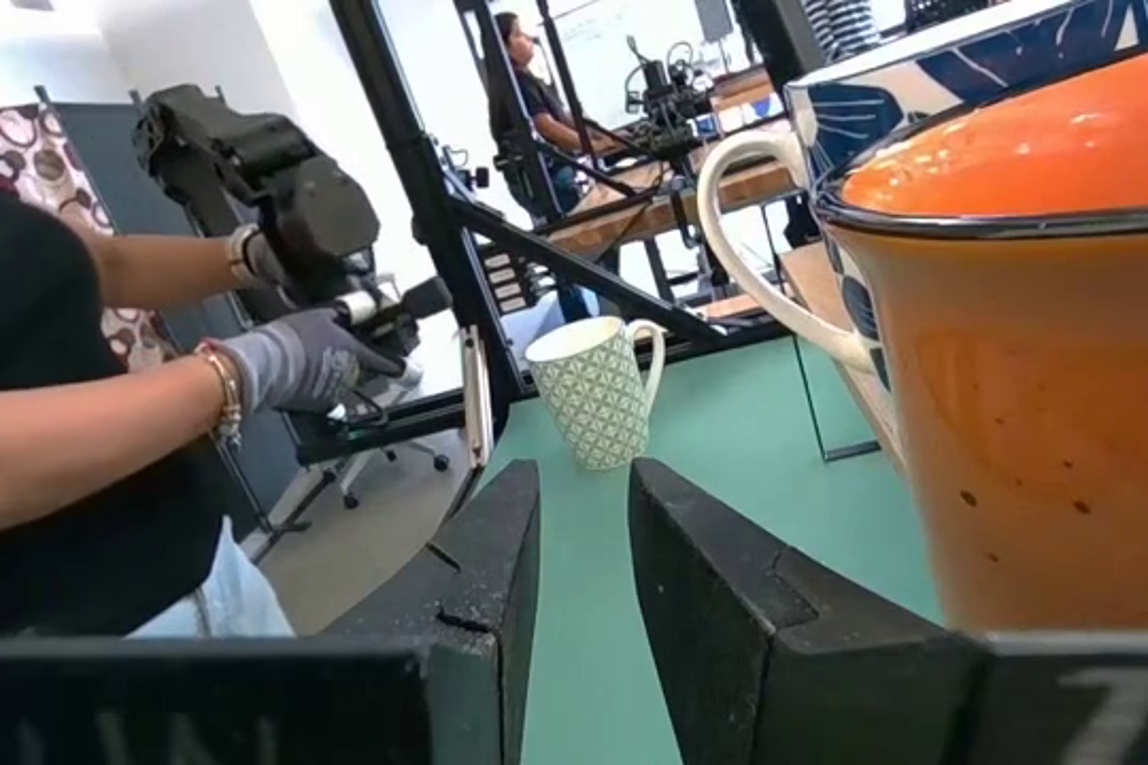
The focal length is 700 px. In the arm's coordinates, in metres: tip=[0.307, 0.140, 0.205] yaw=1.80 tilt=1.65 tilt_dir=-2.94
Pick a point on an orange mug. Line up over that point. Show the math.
Orange mug: pixel (1047, 338)
Where the gripper would land: below the image
Gap right in the image ≈ 0.050 m
Gap up in the image ≈ -0.032 m (as if seen from straight overhead; perspective puts the point's pixel above the landing spot)
Image right, in the arm's axes = (cos(yaw), sin(yaw)) = (cos(1.80), sin(1.80)) = (-0.227, 0.974)
Image up, in the arm's axes = (-sin(yaw), cos(yaw)) = (-0.974, -0.227)
Move = gap right × image right + gap up × image up = 0.050 × (-0.227, 0.974) + (-0.032) × (-0.974, -0.227) = (0.020, 0.056) m
Goal = tip + move = (0.307, 0.140) + (0.020, 0.056) = (0.327, 0.196) m
Length of the move = √(0.020² + 0.056²) = 0.059 m
Already lined up (within 0.02 m)? 0.059 ≥ 0.02, so no
